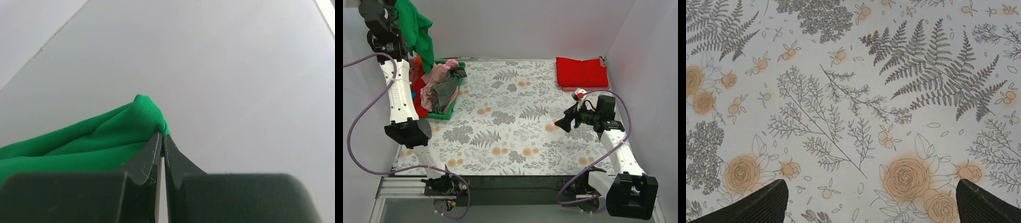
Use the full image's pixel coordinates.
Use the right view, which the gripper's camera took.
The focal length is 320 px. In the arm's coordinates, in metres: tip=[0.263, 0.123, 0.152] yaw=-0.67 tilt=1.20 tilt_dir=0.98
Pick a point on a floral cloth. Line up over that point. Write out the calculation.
Floral cloth: at (882, 72)
Where the gripper would land: (904, 217)
Gap right in the picture ~ -0.019 m
Gap up in the picture ~ 0.146 m
Picture right, in the arm's axes = (cos(yaw), sin(yaw)) = (cos(-0.67), sin(-0.67)) = (0.784, -0.621)
Picture up, in the arm's axes = (-sin(yaw), cos(yaw)) = (0.621, 0.784)
Move = gap right * picture right + gap up * picture up = -0.019 * (0.784, -0.621) + 0.146 * (0.621, 0.784) = (0.076, 0.126) m
Target = tip + move = (0.263, 0.123) + (0.076, 0.126) = (0.339, 0.249) m
Distance to move = sqrt(0.076**2 + 0.126**2) = 0.147 m
Lined up before moving (within 0.02 m)? 0.147 >= 0.02, so no
